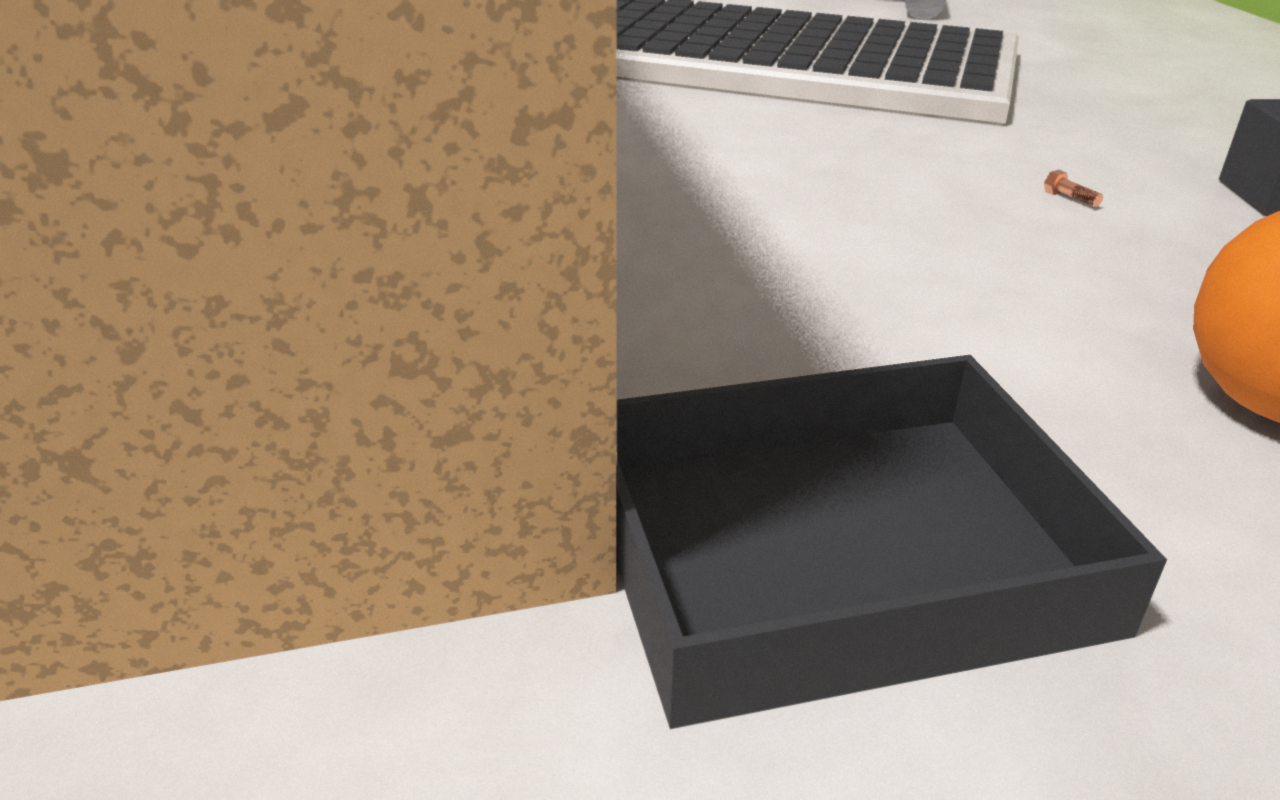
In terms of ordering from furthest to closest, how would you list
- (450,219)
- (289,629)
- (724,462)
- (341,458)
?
(724,462) → (289,629) → (341,458) → (450,219)

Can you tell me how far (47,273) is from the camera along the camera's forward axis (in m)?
0.17

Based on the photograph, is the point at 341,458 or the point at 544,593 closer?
the point at 341,458

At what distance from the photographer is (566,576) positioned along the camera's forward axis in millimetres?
238

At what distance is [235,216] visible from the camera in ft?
0.56

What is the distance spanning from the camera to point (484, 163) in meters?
0.18

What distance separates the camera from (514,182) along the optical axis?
18.1 centimetres

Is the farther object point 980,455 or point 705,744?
point 980,455

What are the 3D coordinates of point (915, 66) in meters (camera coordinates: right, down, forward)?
(0.146, -0.176, 0.542)

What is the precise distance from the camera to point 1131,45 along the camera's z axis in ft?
2.11

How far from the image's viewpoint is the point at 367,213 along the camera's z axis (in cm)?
17.7

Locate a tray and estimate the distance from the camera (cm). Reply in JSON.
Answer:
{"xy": [859, 531], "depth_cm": 25.9}

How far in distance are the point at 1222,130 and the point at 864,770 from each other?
17.75 inches

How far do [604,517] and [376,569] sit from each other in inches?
2.00

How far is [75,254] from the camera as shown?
16.9 cm

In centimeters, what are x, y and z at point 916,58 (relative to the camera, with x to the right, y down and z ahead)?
(15.0, -18.5, 55.4)

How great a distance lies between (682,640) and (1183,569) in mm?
138

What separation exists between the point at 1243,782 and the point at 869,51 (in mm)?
449
